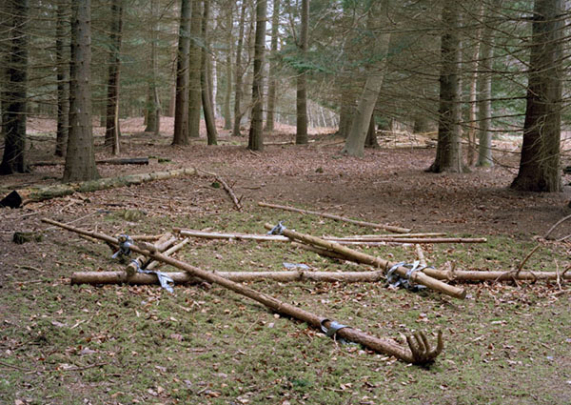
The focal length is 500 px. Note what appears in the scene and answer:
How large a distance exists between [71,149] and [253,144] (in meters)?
10.1

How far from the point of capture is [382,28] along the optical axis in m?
9.78

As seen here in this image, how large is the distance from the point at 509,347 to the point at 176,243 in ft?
15.7

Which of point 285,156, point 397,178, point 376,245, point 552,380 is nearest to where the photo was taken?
point 552,380

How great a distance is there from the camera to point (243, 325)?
5312 millimetres

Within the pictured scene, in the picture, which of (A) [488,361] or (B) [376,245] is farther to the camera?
(B) [376,245]

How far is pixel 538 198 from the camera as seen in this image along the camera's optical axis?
10.8 m

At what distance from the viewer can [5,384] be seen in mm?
3701

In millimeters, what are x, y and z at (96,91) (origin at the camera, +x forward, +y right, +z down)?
(21828, -8320, -4904)

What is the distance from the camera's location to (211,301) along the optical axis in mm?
5859

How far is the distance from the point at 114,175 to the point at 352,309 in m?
9.19

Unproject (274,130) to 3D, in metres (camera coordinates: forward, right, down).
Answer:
(33.41, -0.74, -4.88)

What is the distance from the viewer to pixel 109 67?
17.9m

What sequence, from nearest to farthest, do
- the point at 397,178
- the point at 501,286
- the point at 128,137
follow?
the point at 501,286
the point at 397,178
the point at 128,137

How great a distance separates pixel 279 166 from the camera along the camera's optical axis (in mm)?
17062

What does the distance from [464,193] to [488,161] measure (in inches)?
225

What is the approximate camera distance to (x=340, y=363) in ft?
15.0

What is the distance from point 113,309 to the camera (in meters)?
5.34

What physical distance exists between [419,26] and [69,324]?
8.10m

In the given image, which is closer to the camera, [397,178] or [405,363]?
[405,363]

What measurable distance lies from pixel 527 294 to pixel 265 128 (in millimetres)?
27009

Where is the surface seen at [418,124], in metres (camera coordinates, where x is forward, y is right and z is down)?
(25.47, 6.82, -4.01)

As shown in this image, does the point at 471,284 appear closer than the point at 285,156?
Yes
